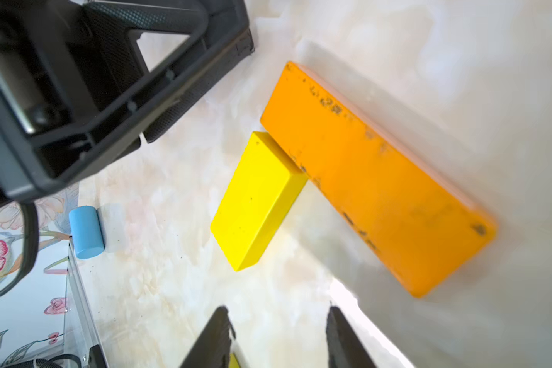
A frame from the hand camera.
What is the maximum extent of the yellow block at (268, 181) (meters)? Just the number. 0.060
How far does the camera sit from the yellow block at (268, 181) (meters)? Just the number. 0.111
